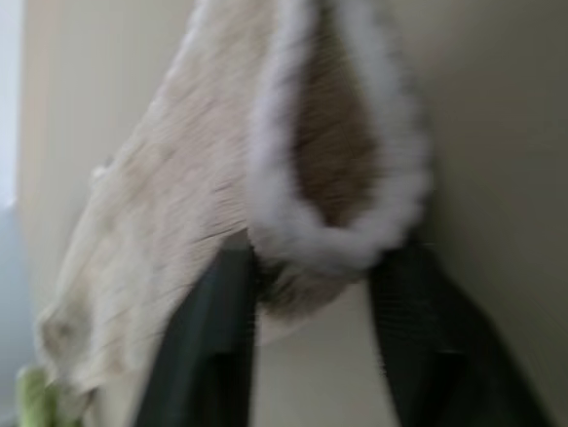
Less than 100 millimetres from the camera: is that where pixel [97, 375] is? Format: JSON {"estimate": false}
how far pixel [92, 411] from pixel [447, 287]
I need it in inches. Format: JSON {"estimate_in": 13.8}
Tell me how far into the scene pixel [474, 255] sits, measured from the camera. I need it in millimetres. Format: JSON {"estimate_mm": 73}
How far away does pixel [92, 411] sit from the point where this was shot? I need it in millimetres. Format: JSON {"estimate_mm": 318}
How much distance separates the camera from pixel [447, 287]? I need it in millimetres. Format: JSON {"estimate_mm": 68}
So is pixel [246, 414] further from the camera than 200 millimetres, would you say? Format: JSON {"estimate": false}
